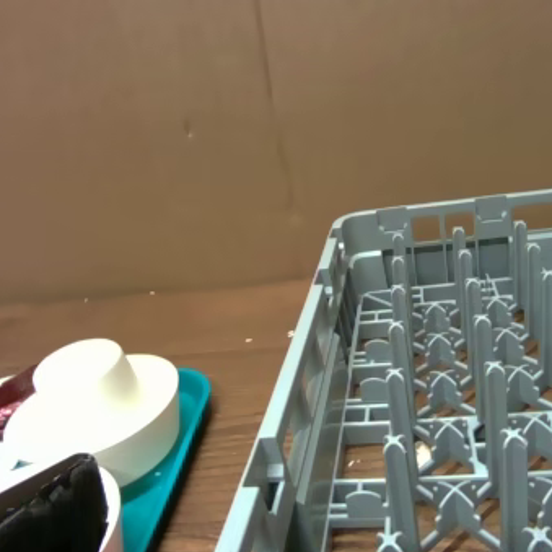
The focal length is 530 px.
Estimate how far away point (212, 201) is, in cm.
62.3
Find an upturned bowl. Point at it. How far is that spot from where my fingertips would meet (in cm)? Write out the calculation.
Where the fingertips would meet: at (352, 485), depth ≈ 9.5 cm
Upturned bowl: at (98, 414), depth ≈ 34.0 cm
Forward = object depth - fingertip depth = 34.0 - 9.5 = 24.5 cm
Right of the fingertips ≈ -16.5 cm
Down from the fingertips ≈ 4.5 cm
Distance = sqrt(forward^2 + right^2 + down^2) = sqrt(24.5^2 + (-16.5)^2 + 4.5^2) = 29.9 cm
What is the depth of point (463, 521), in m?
0.286
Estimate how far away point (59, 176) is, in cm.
63.0
